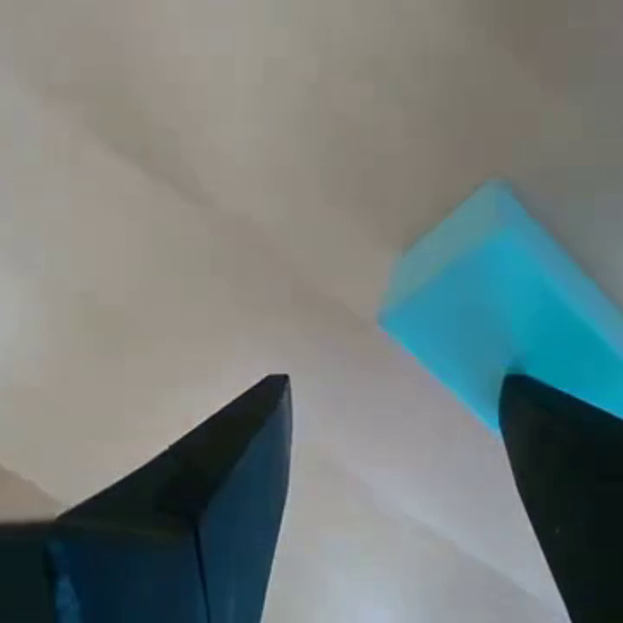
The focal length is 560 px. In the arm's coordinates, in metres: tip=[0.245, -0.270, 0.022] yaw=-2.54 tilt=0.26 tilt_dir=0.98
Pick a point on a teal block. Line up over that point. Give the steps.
Teal block: at (537, 312)
Going straight down, the gripper lands at: (419, 335)
Offset right in the picture ≈ 0.024 m
Offset up in the picture ≈ 0.019 m
Picture right, in the arm's axes = (cos(yaw), sin(yaw)) = (cos(-2.54), sin(-2.54)) = (-0.824, -0.566)
Picture up, in the arm's axes = (-sin(yaw), cos(yaw)) = (0.566, -0.824)
Move = offset right * picture right + offset up * picture up = 0.024 * (-0.824, -0.566) + 0.019 * (0.566, -0.824) = (-0.009, -0.029) m
Target = tip + move = (0.245, -0.270) + (-0.009, -0.029) = (0.236, -0.299) m
Distance to move = sqrt((-0.009)^2 + (-0.029)^2) = 0.030 m
Lined up to begin with (within 0.02 m)? 0.030 >= 0.02, so no
